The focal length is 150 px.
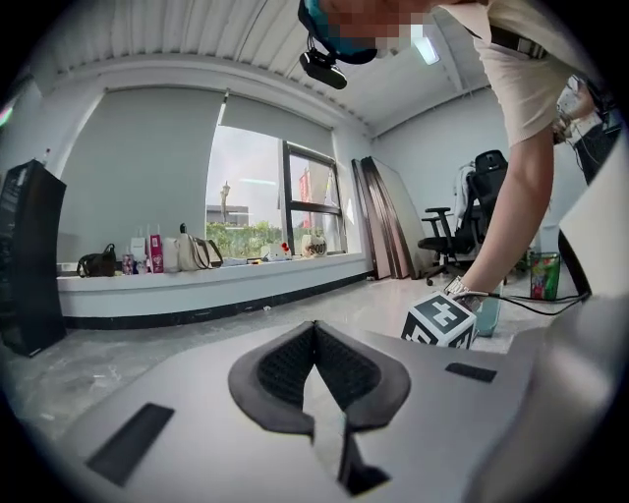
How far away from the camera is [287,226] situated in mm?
1682

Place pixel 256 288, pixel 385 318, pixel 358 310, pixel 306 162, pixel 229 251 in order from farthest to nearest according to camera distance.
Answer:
pixel 306 162 → pixel 229 251 → pixel 256 288 → pixel 358 310 → pixel 385 318

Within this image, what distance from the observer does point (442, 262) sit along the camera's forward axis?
1.33 m

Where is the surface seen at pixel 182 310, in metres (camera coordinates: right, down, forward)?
(-0.947, 0.430, 0.806)

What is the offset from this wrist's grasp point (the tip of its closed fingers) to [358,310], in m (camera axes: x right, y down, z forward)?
(0.291, 0.365, 0.858)

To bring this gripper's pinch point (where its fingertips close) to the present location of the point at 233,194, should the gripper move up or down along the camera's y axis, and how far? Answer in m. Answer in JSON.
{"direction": "up", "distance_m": 0.652}

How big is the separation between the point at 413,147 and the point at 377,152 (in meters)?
0.77

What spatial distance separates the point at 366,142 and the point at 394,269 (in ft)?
8.36

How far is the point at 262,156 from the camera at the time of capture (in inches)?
62.05

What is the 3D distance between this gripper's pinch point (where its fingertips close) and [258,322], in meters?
0.98

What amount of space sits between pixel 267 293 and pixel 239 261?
0.40m

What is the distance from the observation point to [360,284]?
5.643 ft

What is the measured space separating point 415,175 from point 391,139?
0.99 m

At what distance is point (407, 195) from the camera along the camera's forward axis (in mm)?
2231

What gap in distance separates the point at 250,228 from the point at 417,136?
10.686ft

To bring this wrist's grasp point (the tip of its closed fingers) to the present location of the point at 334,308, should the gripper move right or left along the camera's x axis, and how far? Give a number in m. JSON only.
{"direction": "right", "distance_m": 0.138}

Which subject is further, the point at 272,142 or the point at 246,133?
the point at 272,142

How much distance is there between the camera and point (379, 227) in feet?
6.42

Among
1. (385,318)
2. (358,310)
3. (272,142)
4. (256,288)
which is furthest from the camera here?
(272,142)

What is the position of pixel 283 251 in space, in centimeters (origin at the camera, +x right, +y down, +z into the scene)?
(-33.0, 1.1, 152.5)

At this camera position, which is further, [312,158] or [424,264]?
[312,158]

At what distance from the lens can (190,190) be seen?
108.8 cm

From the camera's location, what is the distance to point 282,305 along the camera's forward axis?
4.106 feet

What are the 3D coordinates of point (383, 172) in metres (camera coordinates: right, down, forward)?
(1.041, -1.195, 1.983)

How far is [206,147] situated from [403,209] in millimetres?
2547

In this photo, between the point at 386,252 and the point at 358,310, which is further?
the point at 386,252

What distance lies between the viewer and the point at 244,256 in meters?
1.44
